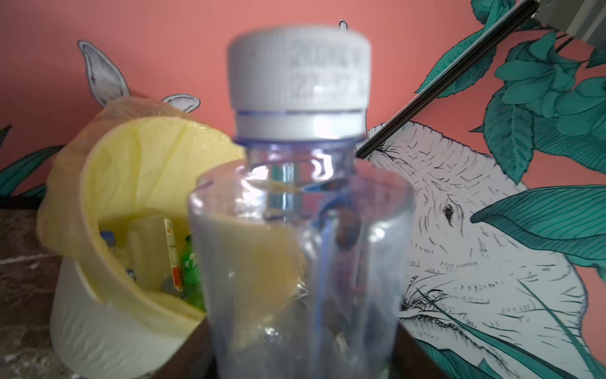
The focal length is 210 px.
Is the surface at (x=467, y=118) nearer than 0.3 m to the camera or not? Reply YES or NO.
NO

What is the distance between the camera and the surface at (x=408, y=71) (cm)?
59.9 cm

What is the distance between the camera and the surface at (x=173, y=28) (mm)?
304 mm

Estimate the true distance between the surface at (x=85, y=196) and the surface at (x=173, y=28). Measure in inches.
10.2 in

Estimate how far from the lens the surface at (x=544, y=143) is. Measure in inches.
20.8 in

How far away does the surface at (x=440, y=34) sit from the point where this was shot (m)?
0.543 m

